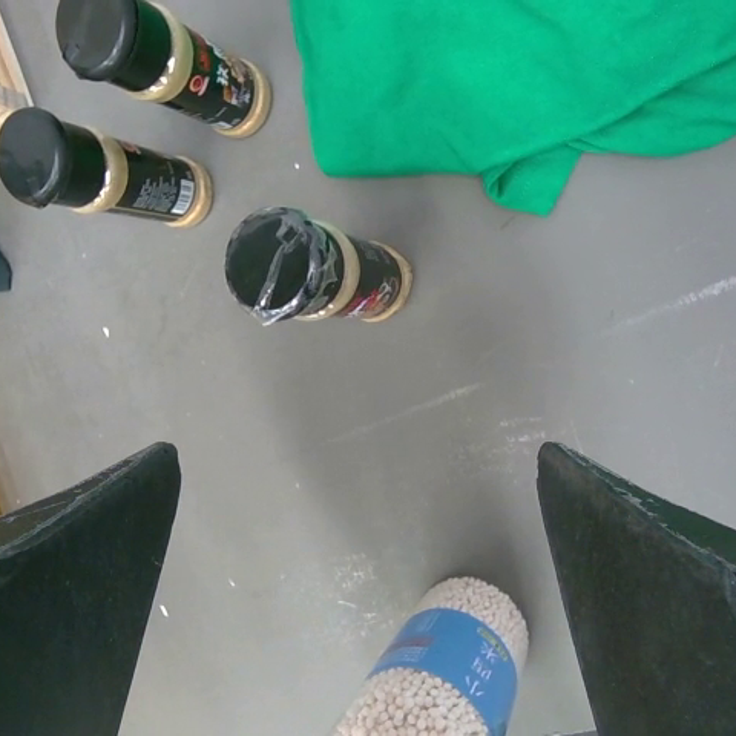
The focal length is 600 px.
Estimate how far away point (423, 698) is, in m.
0.216
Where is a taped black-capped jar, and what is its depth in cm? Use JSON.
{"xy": [296, 267], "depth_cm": 21.1}
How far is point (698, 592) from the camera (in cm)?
7.4
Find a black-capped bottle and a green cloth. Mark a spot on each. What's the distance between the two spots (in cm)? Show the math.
Black-capped bottle: pixel (54, 161), depth: about 25.0 cm
Green cloth: pixel (500, 91), depth: about 26.2 cm
Gap in the image plane: about 19.3 cm
Depth gap = 26.2 - 25.0 = 1.2 cm
Straight-line distance = sqrt(gap in the image plane^2 + depth gap^2) = sqrt(19.3^2 + 1.2^2) = 19.3 cm
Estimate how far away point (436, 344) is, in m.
0.305
